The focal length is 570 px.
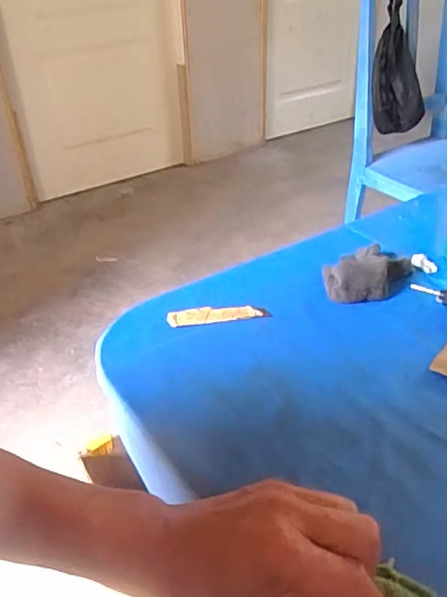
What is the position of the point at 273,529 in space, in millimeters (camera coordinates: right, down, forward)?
(25, 117, 284)

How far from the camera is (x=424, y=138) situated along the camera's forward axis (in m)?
1.625

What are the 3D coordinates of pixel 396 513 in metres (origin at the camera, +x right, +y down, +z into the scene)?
(0.122, 0.153, 0.400)

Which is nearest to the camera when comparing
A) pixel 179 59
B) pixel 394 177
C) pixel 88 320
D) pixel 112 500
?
pixel 112 500

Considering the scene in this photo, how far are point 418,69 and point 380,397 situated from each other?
4.114ft

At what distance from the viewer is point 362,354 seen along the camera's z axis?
0.540 meters

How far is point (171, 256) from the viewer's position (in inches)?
79.32

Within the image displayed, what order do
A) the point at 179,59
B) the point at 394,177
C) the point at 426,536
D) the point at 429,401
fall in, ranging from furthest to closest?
the point at 179,59
the point at 394,177
the point at 429,401
the point at 426,536

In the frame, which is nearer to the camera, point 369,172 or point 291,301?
point 291,301

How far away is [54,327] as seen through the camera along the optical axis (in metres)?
1.674

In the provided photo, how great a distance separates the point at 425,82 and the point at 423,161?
0.211m

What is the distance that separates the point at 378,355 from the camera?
53.6 centimetres

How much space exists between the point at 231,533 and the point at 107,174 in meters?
2.439

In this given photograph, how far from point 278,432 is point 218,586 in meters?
0.188

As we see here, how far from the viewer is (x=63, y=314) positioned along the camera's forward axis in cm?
172.2

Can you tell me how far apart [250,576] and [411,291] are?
1.362ft

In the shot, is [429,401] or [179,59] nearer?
[429,401]

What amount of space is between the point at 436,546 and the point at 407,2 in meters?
1.361

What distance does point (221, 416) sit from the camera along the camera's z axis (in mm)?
487

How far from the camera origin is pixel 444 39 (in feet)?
4.884

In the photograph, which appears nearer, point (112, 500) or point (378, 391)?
point (112, 500)

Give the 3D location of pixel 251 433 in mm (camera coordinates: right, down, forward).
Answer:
(23, 113, 470)

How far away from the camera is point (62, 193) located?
254.6 centimetres
